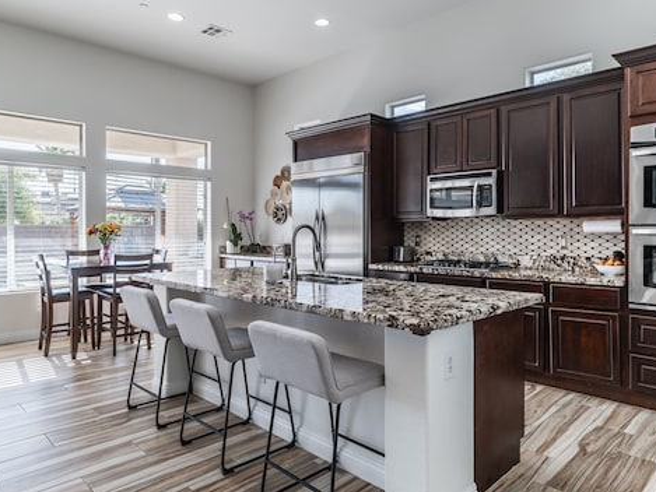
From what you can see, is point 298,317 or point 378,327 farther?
point 298,317

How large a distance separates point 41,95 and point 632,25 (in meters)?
5.91

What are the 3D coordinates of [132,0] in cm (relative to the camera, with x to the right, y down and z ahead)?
(-192, -241, 458)

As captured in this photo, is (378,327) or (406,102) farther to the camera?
(406,102)

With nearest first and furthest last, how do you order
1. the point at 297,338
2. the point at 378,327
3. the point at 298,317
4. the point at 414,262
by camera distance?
the point at 297,338, the point at 378,327, the point at 298,317, the point at 414,262

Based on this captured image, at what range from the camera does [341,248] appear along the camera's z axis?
512 centimetres

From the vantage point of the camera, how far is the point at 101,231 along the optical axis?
5026 millimetres

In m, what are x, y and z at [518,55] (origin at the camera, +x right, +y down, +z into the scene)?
(1.79, -1.80, 4.30)

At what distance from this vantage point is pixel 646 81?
3064mm

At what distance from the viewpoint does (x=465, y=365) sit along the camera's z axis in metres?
2.02

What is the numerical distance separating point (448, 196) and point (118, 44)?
4.36 meters

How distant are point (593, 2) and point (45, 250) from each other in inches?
241

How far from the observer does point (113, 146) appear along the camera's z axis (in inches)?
236

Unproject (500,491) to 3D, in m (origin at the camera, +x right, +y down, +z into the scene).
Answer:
(0.82, 1.16, 2.18)

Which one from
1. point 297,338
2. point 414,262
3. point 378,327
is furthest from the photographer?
point 414,262

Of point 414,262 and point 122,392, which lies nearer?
point 122,392

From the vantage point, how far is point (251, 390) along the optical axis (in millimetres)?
3066

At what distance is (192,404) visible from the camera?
131 inches

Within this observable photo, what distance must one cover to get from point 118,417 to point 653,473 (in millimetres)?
3151

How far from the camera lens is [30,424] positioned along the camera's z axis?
3055 millimetres

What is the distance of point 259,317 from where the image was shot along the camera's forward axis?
10.0 feet

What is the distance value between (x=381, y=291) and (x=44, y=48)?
5.14 m

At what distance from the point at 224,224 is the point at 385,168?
2.99 meters
